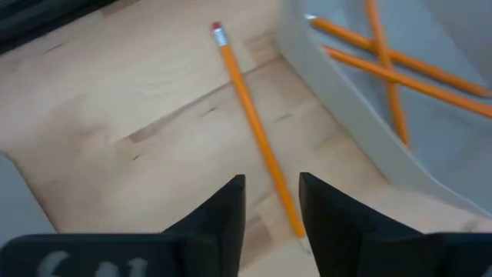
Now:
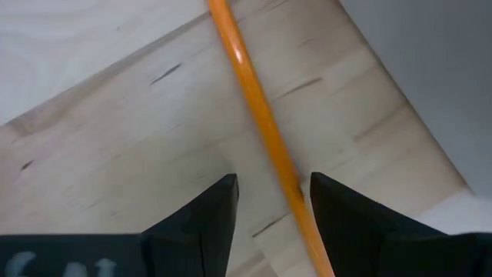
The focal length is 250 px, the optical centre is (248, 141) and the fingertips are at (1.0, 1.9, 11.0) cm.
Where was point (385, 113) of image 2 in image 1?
[329, 133]
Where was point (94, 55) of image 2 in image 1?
[174, 102]
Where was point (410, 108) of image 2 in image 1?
[344, 130]
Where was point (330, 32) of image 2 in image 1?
[295, 90]
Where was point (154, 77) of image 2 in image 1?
[201, 114]
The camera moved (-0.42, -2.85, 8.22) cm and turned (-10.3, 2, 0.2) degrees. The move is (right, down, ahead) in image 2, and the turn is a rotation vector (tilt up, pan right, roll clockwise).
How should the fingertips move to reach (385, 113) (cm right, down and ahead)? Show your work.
In image 1: (329, 133)
Lens distortion: small
Without the rotation = (329, 133) rotated by (10.3, -2, -0.2) degrees = (321, 87)
Shift in x = 321 − 385 = -64 px
Pixels from centre = 321 − 248 = 73 px
Depth = (focal length × move right − pixels from centre × move ahead) ÷ shift = (250 × (-0.42) − 73 × 8.22) ÷ (-64) = (-105 − 600.06) ÷ (-64) = -705.06 ÷ (-64) = 11.0 cm
Right of the camera = (x − centre x) × depth ÷ focal length = (385 − 248) × 11.0 ÷ 250 = 6.0 cm
Down from the camera = (y − centre y) × depth ÷ focal length = (113 − 141) × 11.0 ÷ 250 = -1.2 cm
From the fingertips = (right, down, depth) − fingertips = (6.0, -1.2, 11.0) − (1.0, 1.9, 11.0) = (5.0, -3.1, 0.0) cm
Between the fingers? no
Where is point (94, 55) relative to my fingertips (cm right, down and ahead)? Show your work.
In image 1: (174, 102)
Lens distortion: small
Without the rotation = (174, 102) rotated by (10.3, -2, -0.2) degrees = (160, 54)
Shift in x = 160 − 94 = 66 px
Pixels from centre = 160 − 248 = -88 px
Depth = (focal length × move right − pixels from centre × move ahead) ÷ shift = (250 × (-0.42) − (-88) × 8.22) ÷ 66 = (-105 − (-723.36)) ÷ 66 = 618.36 ÷ 66 = 9.4 cm
Right of the camera = (x − centre x) × depth ÷ focal length = (94 − 248) × 9.4 ÷ 250 = -5.8 cm
Down from the camera = (y − centre y) × depth ÷ focal length = (55 − 141) × 9.4 ÷ 250 = -3.2 cm
From the fingertips = (right, down, depth) − fingertips = (-5.8, -3.2, 9.4) − (1.0, 1.9, 11.0) = (-6.8, -5.1, -1.6) cm
Between the fingers? no
